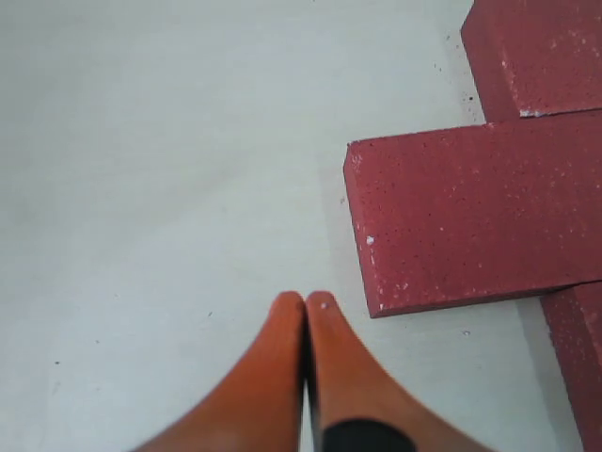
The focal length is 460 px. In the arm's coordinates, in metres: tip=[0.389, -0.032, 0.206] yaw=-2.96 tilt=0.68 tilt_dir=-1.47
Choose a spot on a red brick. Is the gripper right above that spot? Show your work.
Red brick: at (571, 310)
Going straight down, the gripper lands at: (280, 346)
Offset right in the picture ≈ 0.188 m
Offset up in the picture ≈ 0.022 m
Picture right, in the arm's axes = (cos(yaw), sin(yaw)) = (cos(-2.96), sin(-2.96)) = (-0.984, -0.181)
Picture up, in the arm's axes = (-sin(yaw), cos(yaw)) = (0.181, -0.984)
Move = offset right × picture right + offset up × picture up = 0.188 × (-0.984, -0.181) + 0.022 × (0.181, -0.984) = (-0.181, -0.056) m
Goal = tip + move = (0.389, -0.032) + (-0.181, -0.056) = (0.208, -0.088) m
Length of the move = √((-0.181)² + (-0.056)²) = 0.189 m
Lined up (within 0.02 m)? 0.189 ≥ 0.02, so no
